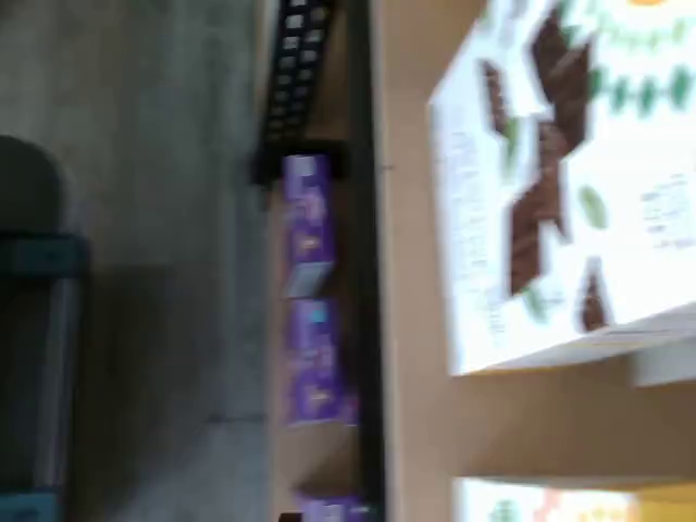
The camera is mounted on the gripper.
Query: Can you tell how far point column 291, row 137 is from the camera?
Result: The depth is 0.928 meters.
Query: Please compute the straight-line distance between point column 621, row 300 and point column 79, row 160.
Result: roughly 1.021 meters
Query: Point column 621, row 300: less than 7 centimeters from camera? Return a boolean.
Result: False
